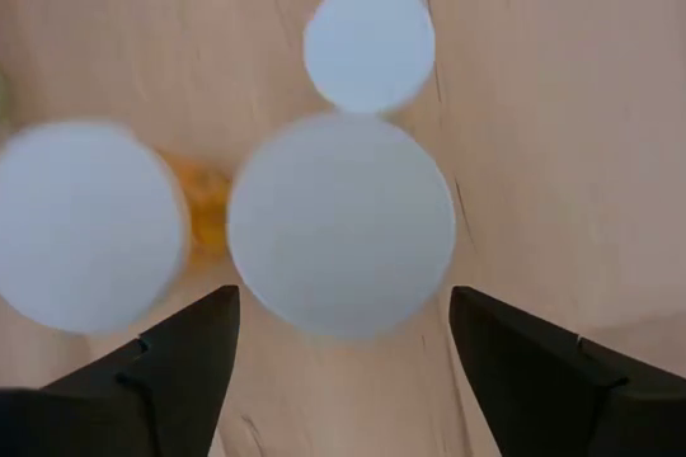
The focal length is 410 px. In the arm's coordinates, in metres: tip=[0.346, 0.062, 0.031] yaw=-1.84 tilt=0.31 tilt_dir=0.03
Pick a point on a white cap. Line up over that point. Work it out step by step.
White cap: pixel (341, 229)
Going straight down, the gripper lands at: (353, 300)
Error right in the image: about -0.003 m
Error up in the image: about 0.021 m
Image right, in the arm's axes = (cos(yaw), sin(yaw)) = (cos(-1.84), sin(-1.84)) = (-0.266, -0.964)
Image up, in the arm's axes = (-sin(yaw), cos(yaw)) = (0.964, -0.266)
Move = error right * image right + error up * image up = -0.003 * (-0.266, -0.964) + 0.021 * (0.964, -0.266) = (0.021, -0.003) m
New position = tip + move = (0.346, 0.062) + (0.021, -0.003) = (0.367, 0.059) m
Distance to move = sqrt(0.021^2 + (-0.003)^2) = 0.021 m
Lined up to begin with (within 0.02 m)? 0.021 >= 0.02, so no
